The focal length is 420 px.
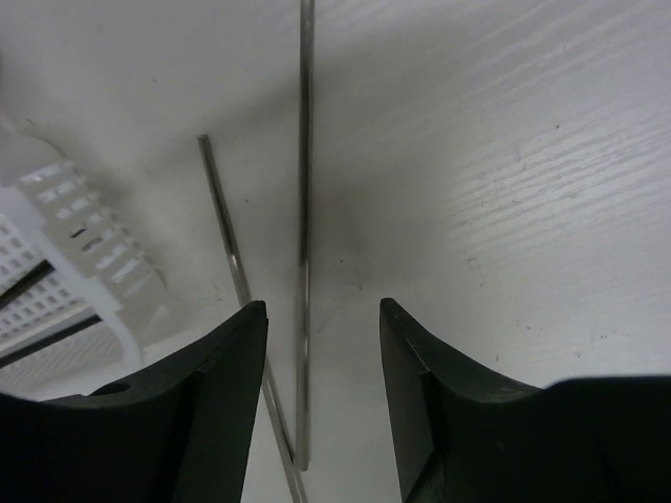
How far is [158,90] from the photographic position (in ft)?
0.464

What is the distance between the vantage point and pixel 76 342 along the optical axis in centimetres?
21.2

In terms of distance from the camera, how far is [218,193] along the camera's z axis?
0.517 feet

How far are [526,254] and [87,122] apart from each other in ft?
0.552

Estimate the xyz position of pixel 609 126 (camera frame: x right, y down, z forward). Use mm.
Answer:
(83, -39, 125)

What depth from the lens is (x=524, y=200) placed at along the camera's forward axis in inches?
5.53

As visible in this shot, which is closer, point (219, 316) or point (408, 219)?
point (408, 219)

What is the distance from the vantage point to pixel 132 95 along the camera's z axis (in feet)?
0.472

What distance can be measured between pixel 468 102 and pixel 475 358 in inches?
4.21

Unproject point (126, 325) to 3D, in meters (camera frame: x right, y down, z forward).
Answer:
(-0.075, 0.025, 0.146)

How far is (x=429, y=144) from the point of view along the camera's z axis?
136 mm

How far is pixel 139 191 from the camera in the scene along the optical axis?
16.3cm

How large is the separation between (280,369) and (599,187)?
15.3cm

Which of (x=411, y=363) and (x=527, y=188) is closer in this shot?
(x=411, y=363)

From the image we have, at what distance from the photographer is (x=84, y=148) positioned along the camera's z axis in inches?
6.18

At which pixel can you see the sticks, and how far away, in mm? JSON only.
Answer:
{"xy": [305, 210], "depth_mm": 155}

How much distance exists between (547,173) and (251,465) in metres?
0.226

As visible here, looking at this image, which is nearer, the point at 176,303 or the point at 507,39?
the point at 507,39
